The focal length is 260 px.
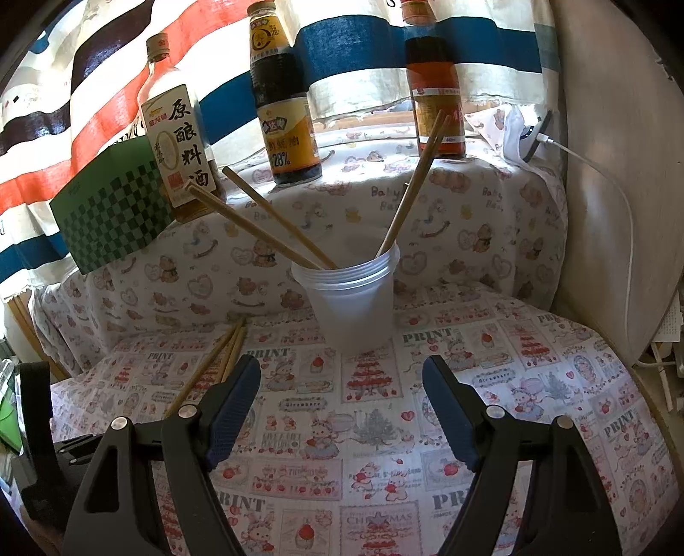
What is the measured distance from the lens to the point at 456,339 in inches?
9.72

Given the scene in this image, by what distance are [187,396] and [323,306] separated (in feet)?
0.62

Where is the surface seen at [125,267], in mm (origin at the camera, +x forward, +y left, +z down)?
(269, 298, -30)

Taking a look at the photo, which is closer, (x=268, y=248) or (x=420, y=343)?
(x=420, y=343)

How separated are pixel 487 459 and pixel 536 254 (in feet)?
1.18

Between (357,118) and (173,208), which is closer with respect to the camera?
(173,208)

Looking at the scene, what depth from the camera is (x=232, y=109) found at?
0.24m

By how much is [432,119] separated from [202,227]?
0.29 m

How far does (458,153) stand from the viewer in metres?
0.26

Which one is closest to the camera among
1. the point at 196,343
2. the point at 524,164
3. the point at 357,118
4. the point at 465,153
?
the point at 524,164

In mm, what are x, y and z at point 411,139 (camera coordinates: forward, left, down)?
(322, -98, -212)

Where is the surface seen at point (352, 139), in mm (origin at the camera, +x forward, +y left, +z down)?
(327, -15, -210)

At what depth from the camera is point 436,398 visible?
0.09m

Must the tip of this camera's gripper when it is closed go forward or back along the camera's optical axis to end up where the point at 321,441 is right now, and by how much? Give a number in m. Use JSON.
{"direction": "forward", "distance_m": 0.056}

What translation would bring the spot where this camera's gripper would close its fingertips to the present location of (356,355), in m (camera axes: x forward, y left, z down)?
(0.127, -0.013, 0.030)

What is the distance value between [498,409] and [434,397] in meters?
0.03

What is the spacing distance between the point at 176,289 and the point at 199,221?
10.1 centimetres

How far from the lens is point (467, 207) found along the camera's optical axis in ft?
0.86

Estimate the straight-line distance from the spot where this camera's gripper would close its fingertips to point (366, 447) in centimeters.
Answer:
9.8

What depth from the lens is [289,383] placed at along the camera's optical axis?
0.786 feet

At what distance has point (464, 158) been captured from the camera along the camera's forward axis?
264mm

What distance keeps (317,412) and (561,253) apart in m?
0.36

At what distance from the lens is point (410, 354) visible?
0.803ft

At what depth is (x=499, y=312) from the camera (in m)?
0.26

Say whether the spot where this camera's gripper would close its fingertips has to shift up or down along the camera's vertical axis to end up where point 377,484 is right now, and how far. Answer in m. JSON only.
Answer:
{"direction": "down", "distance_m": 0.103}

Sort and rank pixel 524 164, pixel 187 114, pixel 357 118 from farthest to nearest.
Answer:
pixel 357 118 > pixel 524 164 > pixel 187 114

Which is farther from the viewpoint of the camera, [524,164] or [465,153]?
[465,153]
